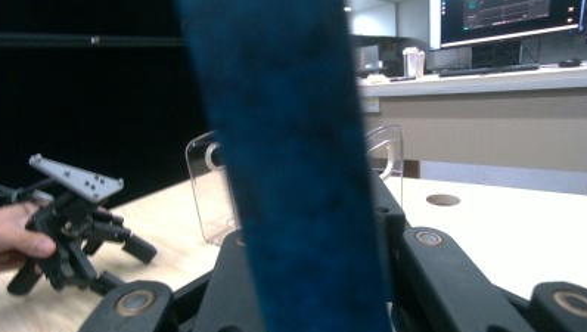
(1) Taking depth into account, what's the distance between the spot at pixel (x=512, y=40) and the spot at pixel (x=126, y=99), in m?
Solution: Approximately 1.91 meters.
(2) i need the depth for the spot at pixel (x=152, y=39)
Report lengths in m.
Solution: Approximately 1.39 meters.
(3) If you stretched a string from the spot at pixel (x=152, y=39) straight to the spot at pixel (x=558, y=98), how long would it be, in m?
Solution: Approximately 1.71 meters.
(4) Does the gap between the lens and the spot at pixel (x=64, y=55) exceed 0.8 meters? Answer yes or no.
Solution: Yes.
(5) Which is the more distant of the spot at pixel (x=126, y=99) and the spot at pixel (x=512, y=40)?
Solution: The spot at pixel (x=512, y=40).
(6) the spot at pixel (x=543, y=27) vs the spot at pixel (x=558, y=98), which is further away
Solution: The spot at pixel (x=543, y=27).
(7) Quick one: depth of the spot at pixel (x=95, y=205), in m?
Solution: Approximately 0.34 meters.
